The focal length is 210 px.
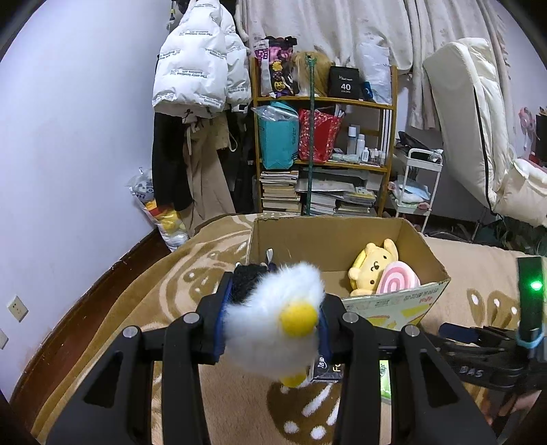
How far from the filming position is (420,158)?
733 mm

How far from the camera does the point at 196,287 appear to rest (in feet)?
1.135

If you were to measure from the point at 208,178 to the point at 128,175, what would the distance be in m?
0.440

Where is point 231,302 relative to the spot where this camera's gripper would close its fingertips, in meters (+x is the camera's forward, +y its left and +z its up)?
(-0.041, 0.017, -0.001)

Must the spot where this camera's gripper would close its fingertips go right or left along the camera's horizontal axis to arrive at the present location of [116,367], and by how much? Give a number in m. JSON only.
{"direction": "left", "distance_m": 0.053}

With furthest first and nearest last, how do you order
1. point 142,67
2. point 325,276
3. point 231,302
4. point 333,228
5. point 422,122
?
point 422,122 > point 142,67 > point 325,276 > point 333,228 > point 231,302

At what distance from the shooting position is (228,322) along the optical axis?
81 mm

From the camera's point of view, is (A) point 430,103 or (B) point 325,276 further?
(A) point 430,103

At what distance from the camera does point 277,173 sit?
3.423ft

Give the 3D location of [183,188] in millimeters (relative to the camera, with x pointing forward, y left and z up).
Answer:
(951, 423, 167)

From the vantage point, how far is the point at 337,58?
816 millimetres

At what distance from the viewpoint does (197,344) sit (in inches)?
2.63

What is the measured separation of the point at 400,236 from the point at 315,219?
0.505ft

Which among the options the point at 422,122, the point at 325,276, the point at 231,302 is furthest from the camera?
the point at 422,122

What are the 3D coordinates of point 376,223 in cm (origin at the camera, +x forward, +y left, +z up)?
(29.7, -16.4, 0.0)

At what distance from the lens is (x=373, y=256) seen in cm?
29.1

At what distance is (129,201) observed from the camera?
0.930 metres

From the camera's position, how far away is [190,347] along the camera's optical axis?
6.1 cm

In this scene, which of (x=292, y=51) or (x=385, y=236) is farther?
(x=292, y=51)

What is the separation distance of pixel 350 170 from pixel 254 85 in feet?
2.135

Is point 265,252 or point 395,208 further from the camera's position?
point 395,208

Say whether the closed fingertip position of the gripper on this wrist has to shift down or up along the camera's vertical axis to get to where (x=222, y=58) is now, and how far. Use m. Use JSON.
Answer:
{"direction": "up", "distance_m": 0.676}

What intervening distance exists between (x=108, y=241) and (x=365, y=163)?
1.377 meters

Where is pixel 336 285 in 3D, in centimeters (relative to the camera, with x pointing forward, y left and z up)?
(32.6, -10.8, -10.2)

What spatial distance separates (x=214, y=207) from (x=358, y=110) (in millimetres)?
1006

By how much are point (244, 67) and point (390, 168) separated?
834 mm

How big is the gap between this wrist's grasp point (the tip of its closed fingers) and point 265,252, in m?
0.192
